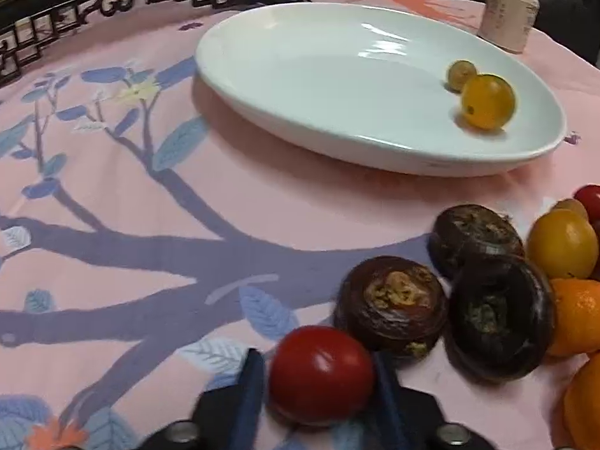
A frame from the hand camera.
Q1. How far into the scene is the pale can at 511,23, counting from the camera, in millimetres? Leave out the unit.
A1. 362

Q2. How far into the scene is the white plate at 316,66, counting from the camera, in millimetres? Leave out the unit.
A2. 269

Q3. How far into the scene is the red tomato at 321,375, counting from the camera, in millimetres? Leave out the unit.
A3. 103

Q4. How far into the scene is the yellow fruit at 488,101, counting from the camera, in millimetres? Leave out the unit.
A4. 217

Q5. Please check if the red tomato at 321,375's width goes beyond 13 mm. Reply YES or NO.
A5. YES.

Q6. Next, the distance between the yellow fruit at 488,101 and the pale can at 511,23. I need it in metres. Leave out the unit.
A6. 0.263

